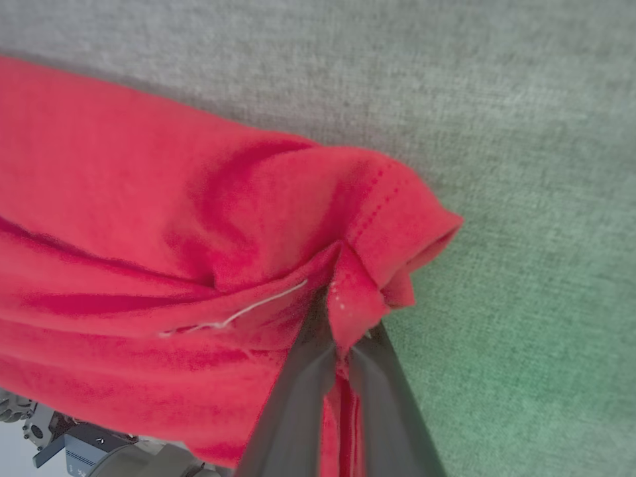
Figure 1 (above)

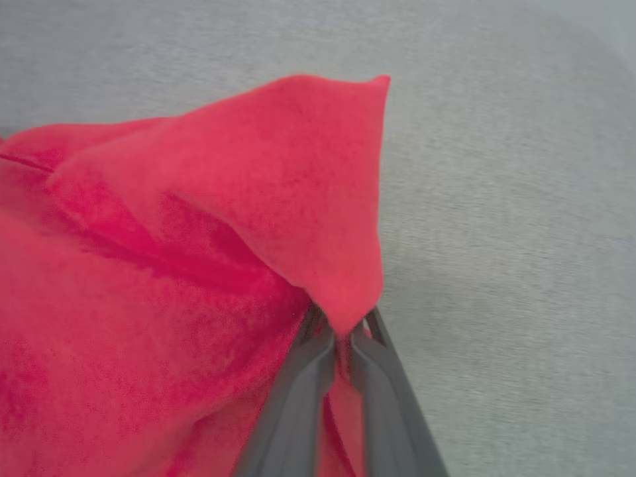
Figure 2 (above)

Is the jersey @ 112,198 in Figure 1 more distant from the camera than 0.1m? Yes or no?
No
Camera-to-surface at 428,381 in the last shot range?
0.167m
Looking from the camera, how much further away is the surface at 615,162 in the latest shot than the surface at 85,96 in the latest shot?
0.044m
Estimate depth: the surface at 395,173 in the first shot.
0.068m
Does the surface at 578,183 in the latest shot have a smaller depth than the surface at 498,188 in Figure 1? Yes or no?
No
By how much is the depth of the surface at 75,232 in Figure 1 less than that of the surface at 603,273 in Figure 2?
0.105m
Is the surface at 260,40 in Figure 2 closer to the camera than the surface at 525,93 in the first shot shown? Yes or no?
No
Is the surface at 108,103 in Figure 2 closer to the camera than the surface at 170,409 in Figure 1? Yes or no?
No
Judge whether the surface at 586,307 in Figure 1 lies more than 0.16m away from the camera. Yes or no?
No
